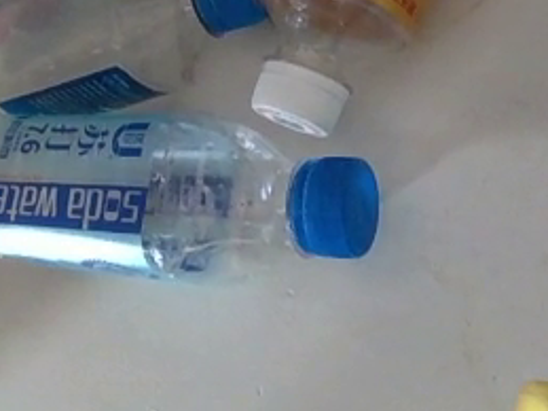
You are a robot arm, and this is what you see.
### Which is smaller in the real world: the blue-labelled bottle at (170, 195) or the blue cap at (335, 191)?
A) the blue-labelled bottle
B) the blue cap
B

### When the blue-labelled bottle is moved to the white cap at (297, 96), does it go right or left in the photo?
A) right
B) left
A

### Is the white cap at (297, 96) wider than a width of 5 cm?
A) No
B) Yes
A

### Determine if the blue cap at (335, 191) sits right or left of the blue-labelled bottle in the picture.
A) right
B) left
A

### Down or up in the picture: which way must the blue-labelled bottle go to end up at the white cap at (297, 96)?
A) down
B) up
B

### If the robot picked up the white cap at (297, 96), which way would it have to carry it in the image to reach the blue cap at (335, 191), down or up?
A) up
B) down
B

